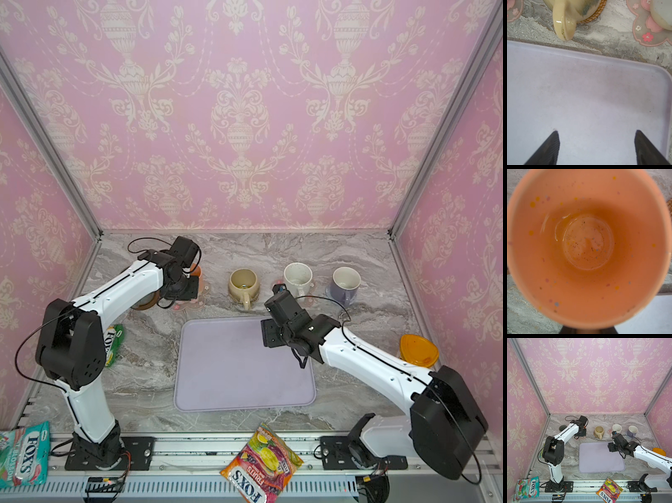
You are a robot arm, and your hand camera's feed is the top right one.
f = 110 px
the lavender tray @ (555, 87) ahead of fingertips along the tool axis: 12 cm
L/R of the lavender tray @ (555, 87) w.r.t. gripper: left
